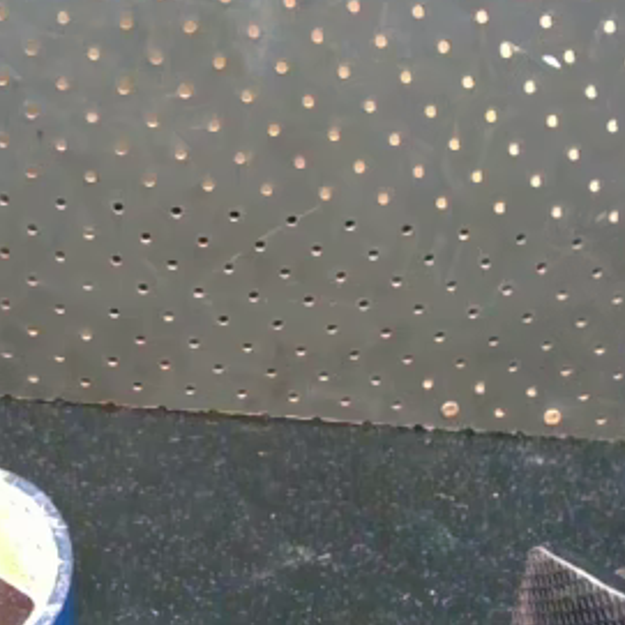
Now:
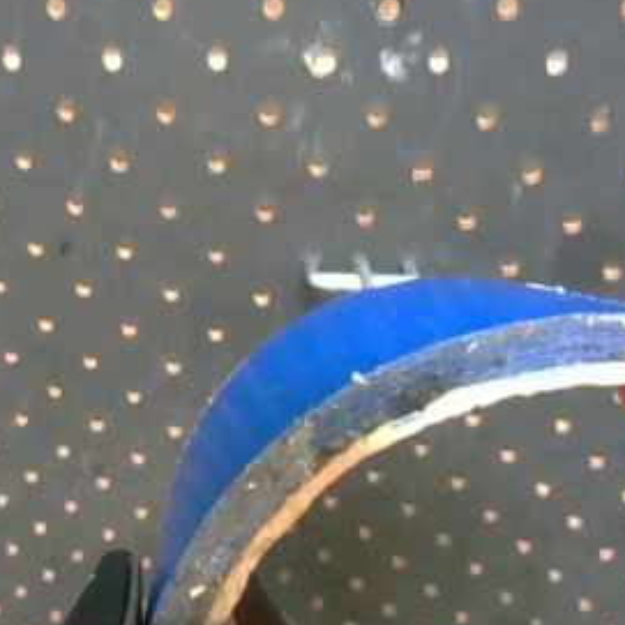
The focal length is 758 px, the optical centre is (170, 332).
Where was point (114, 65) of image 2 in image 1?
out of view
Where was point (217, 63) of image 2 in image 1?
out of view
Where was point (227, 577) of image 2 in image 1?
moved
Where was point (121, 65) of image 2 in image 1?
out of view
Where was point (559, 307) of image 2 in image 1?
moved
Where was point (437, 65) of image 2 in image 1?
out of view
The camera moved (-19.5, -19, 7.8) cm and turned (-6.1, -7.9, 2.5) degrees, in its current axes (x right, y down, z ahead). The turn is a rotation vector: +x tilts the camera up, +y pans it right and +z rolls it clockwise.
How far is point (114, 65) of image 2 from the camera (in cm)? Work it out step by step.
In image 1: out of view, so can't triangulate
Depth by eye ≈ 19.9 cm
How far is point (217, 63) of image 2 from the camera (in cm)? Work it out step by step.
In image 1: out of view, so can't triangulate
Depth by eye ≈ 19.6 cm
